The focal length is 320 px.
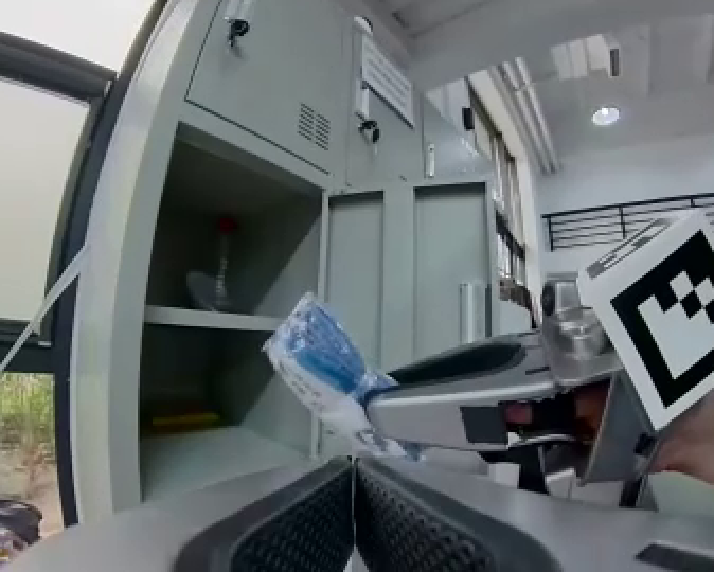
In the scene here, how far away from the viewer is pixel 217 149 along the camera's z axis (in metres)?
0.372

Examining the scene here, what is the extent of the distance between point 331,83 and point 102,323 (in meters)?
0.533

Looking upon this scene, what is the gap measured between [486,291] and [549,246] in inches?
279.61

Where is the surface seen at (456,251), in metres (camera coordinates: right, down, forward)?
(0.139, -0.049, 0.437)

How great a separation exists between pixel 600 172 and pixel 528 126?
2.205 meters

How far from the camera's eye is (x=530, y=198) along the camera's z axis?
5.958 metres

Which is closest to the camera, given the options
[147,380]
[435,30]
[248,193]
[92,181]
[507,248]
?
[248,193]

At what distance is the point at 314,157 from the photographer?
0.489 metres

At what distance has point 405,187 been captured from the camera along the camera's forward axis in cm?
46.0

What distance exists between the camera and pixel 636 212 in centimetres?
514.0

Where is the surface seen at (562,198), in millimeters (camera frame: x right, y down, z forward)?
(4332, -1883, 6062)

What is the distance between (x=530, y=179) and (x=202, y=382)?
7.097 metres

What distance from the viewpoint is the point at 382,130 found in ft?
2.157

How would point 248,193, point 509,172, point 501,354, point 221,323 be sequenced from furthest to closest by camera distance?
1. point 509,172
2. point 248,193
3. point 221,323
4. point 501,354

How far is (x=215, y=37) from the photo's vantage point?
35.2 centimetres

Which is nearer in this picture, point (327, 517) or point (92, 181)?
point (327, 517)

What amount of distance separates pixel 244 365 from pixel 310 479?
56.9cm

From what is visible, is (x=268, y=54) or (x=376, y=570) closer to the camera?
(x=376, y=570)

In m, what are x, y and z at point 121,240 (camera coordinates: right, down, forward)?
(-0.232, -0.048, 0.272)

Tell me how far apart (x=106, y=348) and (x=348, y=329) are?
1.005 feet

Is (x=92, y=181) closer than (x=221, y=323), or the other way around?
(x=221, y=323)

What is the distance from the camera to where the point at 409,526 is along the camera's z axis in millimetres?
73

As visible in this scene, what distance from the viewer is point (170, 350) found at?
648 millimetres
